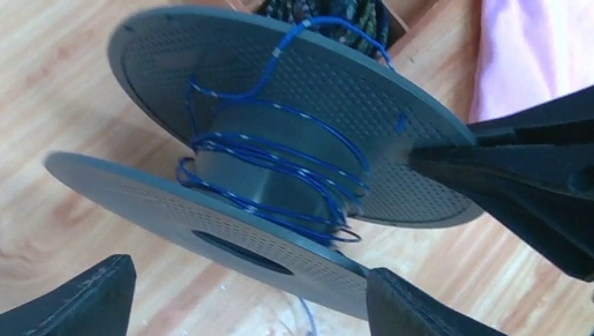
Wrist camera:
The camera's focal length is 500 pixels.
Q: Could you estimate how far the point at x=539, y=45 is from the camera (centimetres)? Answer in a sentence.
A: The point at x=539, y=45 lies at roughly 42.7 cm from the camera.
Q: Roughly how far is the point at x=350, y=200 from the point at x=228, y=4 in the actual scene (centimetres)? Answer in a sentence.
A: In the real scene, the point at x=350, y=200 and the point at x=228, y=4 are separated by 16.3 cm, point to point.
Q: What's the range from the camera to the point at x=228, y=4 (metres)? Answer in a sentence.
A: The estimated depth of the point at x=228, y=4 from the camera is 0.319 m.
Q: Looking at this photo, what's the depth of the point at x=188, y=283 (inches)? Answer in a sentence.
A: Looking through the camera, the point at x=188, y=283 is about 12.8 in away.
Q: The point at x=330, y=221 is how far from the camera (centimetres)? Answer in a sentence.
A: In camera coordinates, the point at x=330, y=221 has a depth of 21.9 cm.
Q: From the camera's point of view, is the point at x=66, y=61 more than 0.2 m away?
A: yes
